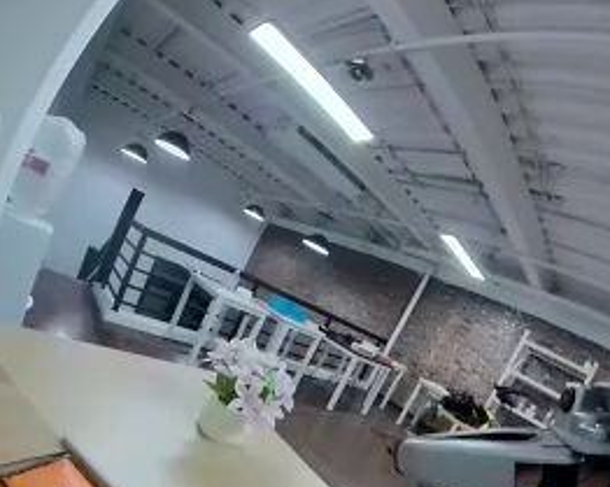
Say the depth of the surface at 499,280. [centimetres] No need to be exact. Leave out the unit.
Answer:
430
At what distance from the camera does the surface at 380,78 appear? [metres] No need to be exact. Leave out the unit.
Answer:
2.92
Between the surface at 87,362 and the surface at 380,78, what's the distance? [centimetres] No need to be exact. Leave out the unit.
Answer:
296
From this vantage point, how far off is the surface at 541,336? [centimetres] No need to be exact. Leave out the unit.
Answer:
378
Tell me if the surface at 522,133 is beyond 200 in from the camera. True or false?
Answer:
false
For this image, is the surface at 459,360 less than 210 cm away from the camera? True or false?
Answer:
false
